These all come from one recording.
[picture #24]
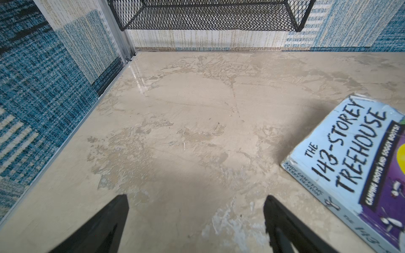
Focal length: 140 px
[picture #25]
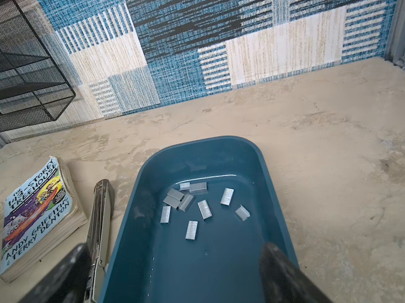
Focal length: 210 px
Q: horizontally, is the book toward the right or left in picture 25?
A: left
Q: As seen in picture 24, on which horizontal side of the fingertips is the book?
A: right
